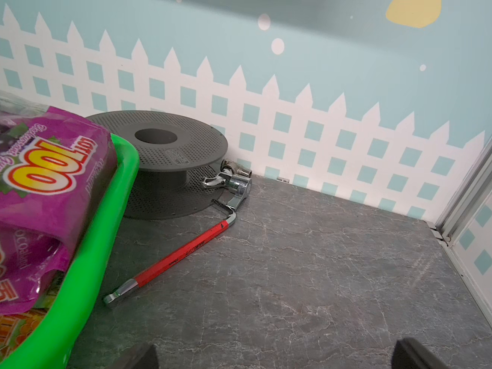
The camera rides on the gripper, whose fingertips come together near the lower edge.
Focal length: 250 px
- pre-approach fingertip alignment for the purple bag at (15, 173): left 6 inches and up 2 inches
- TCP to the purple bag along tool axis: 3 inches
